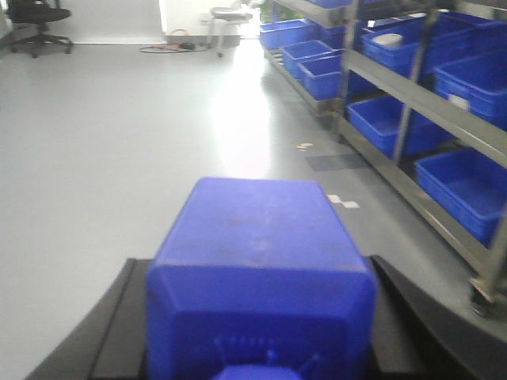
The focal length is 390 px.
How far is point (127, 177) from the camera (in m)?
2.030
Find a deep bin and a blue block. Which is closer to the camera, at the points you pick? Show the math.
Deep bin: pixel (463, 180), depth ≈ 162.8 cm
Blue block: pixel (261, 280), depth ≈ 7.6 cm
Depths: 7.6 < 162.8
Closer to the camera: blue block
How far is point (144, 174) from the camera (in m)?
2.062
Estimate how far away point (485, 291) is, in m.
1.246
